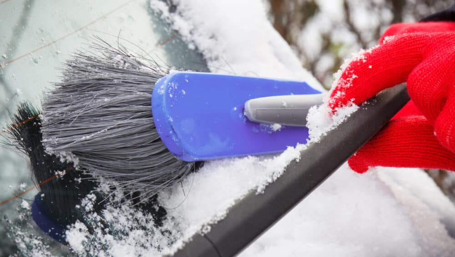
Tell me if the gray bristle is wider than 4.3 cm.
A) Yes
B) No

A) Yes

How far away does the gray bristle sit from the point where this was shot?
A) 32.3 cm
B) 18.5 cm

A) 32.3 cm

